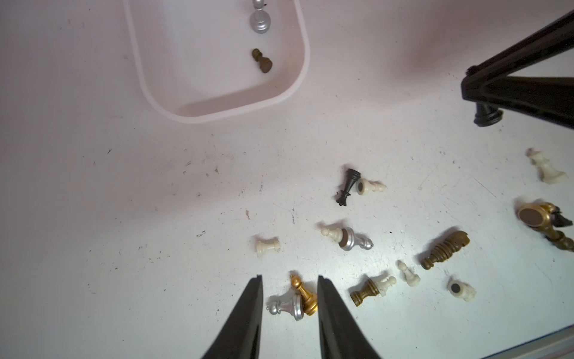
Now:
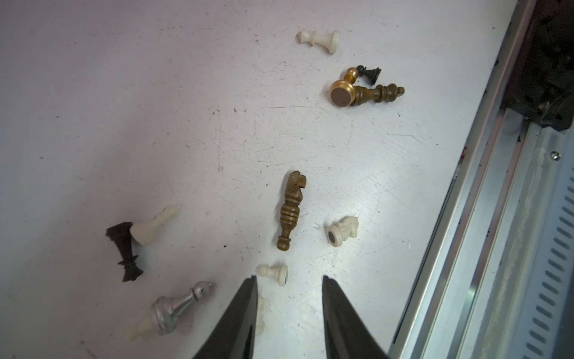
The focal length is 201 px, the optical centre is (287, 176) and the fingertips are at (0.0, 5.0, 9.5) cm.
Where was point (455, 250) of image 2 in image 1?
out of view
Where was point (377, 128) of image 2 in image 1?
[531, 254]
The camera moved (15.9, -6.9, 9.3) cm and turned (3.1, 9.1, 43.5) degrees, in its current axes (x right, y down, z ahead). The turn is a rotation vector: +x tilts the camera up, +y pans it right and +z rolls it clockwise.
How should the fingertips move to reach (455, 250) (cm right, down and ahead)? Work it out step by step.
Match in image 1: out of view, so can't triangulate
Depth ≈ 19.0 cm
Right of the camera ≈ 15.9 cm
Down from the camera ≈ 6.6 cm
From the fingertips = (right, down, depth) − fingertips = (15.9, 6.6, 19.0) − (0.0, 5.0, 9.5) = (15.9, 1.6, 9.5) cm
Between the fingers? no
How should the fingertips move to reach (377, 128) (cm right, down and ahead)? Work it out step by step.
Match in image 1: (531, 254)
Lens distortion: small
Corrected for the turn = (531, 254) rotated by (-3.1, -9.1, -43.5) degrees = (458, 102)
Shift in x = 458 − 377 = 81 px
Pixels from centre = 458 − 287 = 171 px
Depth = (focal length × move right − pixels from centre × move ahead) ÷ shift = (201 × 15.9 − 171 × 9.3) ÷ 81 = (3195.9 − 1590.3) ÷ 81 = 1605.6 ÷ 81 = 19.8 cm
Right of the camera ≈ 8.9 cm
Down from the camera ≈ -4.4 cm
From the fingertips = (right, down, depth) − fingertips = (8.9, -4.4, 19.8) − (0.0, 5.0, 9.5) = (8.9, -9.4, 10.3) cm
Between the fingers? no
